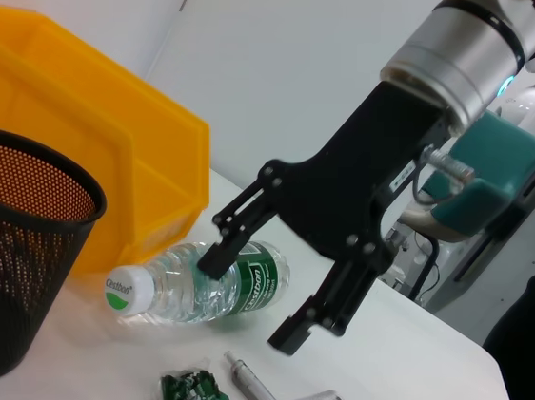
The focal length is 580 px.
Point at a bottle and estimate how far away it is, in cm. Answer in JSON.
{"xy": [202, 283], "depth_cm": 41.4}
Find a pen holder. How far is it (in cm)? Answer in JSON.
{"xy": [2, 248], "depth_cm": 26.1}
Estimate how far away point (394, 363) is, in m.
0.578
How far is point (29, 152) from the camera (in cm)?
31.6
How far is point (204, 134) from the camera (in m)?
0.487
